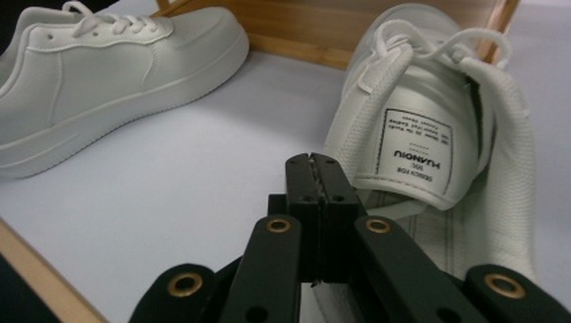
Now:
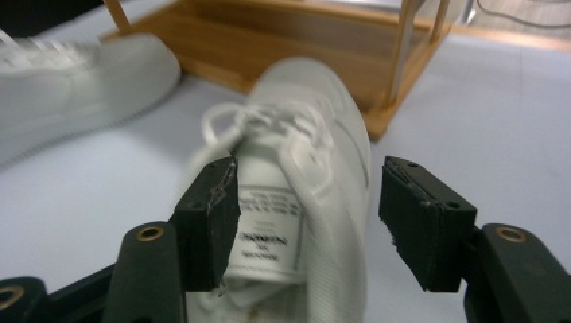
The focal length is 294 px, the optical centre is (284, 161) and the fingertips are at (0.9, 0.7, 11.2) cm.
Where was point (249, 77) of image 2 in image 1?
[323, 46]
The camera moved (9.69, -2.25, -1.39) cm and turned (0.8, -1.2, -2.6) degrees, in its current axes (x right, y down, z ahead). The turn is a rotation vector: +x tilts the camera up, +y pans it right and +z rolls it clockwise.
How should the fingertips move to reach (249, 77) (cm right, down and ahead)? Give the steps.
Match in image 1: (323, 46)
Lens distortion: small
Corrected for the turn = (323, 46) rotated by (-0.8, 1.2, 2.6) degrees = (334, 52)
Shift in x = 334 - 249 = 85 px
Pixels from centre = 334 - 284 = 50 px
Depth = (focal length × move right - pixels from centre × move ahead) / shift = (294 × 9.69 - 50 × (-1.39)) / 85 = (2848.86 - (-69.5)) / 85 = 2918.36 / 85 = 34.3 cm
Right of the camera = (x - centre x) × depth / focal length = (249 - 284) × 34.3 / 294 = -4.1 cm
Down from the camera = (y - centre y) × depth / focal length = (77 - 161) × 34.3 / 294 = -9.8 cm
From the fingertips = (right, down, depth) - fingertips = (-4.1, -9.8, 34.3) - (0.9, 0.7, 11.2) = (-5.0, -10.5, 23.1) cm
Between the fingers? no
